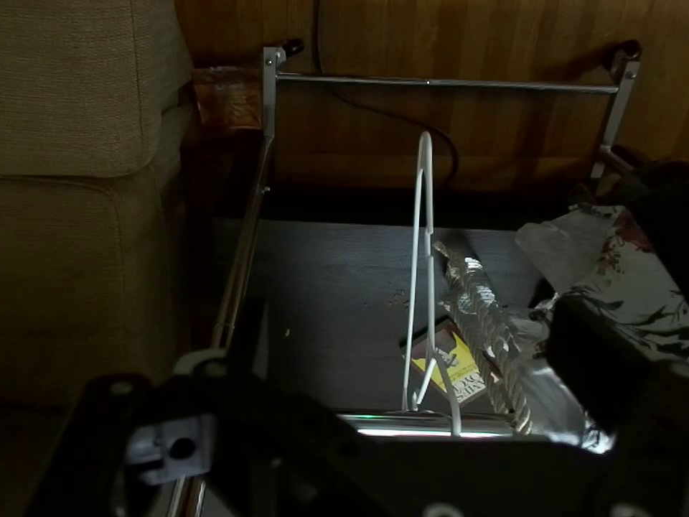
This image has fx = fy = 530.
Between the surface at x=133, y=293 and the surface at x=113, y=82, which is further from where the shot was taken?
the surface at x=133, y=293
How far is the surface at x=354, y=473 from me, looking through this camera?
about 7.8 cm
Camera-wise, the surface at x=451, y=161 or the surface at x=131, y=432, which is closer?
the surface at x=131, y=432
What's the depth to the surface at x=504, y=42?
about 108.1 cm
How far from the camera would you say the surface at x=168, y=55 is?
about 92.6 cm
